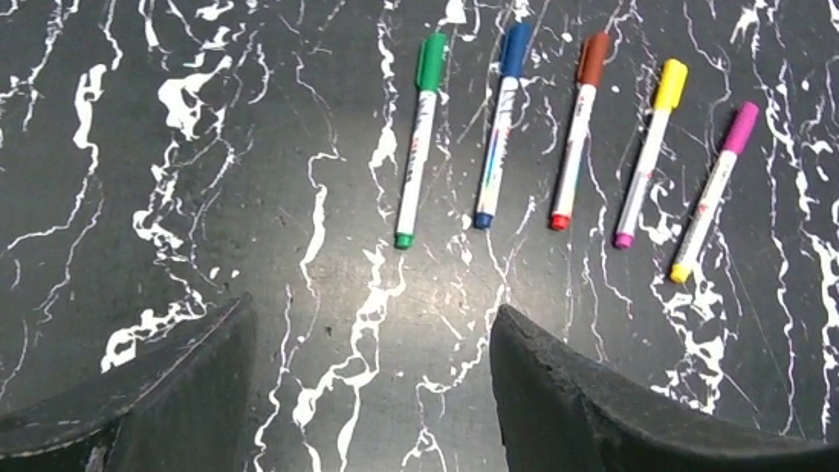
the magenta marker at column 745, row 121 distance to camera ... 41.0 centimetres.
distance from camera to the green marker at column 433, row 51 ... 38.1 centimetres.
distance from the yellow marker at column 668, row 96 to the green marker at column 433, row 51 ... 16.5 centimetres.
